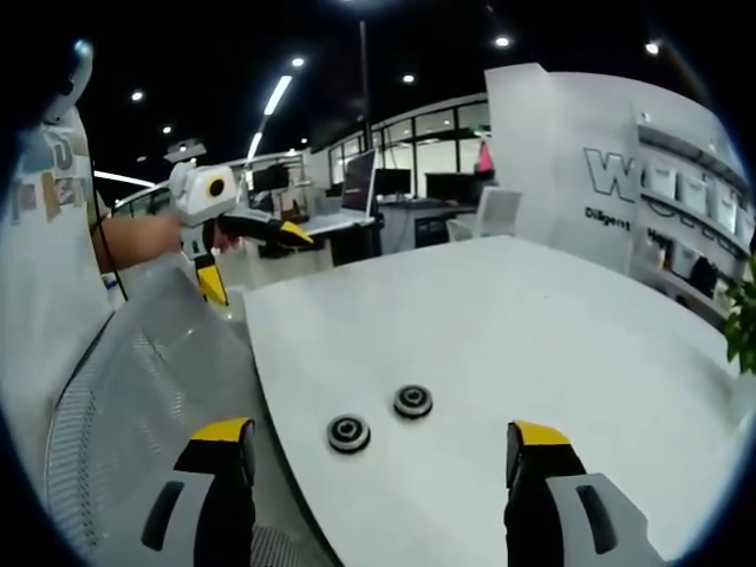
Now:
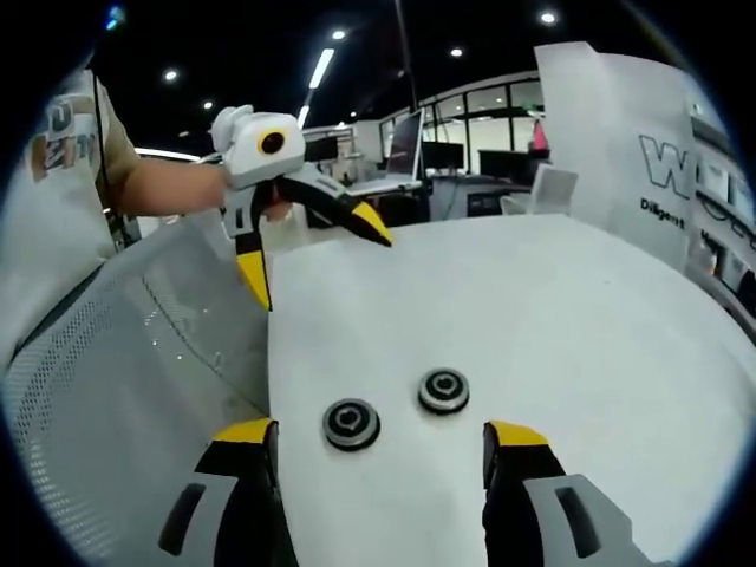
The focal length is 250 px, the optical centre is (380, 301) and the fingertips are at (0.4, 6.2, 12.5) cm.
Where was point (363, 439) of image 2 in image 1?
[359, 443]
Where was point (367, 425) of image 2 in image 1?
[361, 433]
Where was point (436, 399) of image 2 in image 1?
[408, 407]
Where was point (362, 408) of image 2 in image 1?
[355, 420]
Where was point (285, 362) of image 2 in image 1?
[274, 386]
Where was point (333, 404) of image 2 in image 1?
[333, 419]
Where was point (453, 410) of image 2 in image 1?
[421, 414]
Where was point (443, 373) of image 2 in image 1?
[411, 388]
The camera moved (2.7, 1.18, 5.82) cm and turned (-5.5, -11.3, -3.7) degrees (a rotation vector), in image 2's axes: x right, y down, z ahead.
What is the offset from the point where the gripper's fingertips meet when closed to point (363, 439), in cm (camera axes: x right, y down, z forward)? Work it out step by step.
Match in image 1: (359, 443)
Lens distortion: too large to triangulate
Estimated depth ≈ 15.9 cm
Right of the camera ≈ -1.2 cm
Down from the camera ≈ 9.8 cm
From the fingertips = (right, down, depth) − fingertips = (-1.2, 9.8, 15.9) − (0.4, 6.2, 12.5) = (-1.6, 3.6, 3.4) cm
Between the fingers? no
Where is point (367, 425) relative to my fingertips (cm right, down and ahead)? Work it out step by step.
Match in image 1: (361, 433)
Lens distortion: too large to triangulate
Estimated depth ≈ 16.7 cm
Right of the camera ≈ -0.9 cm
Down from the camera ≈ 9.1 cm
From the fingertips = (right, down, depth) − fingertips = (-0.9, 9.1, 16.7) − (0.4, 6.2, 12.5) = (-1.3, 2.9, 4.2) cm
Between the fingers? no
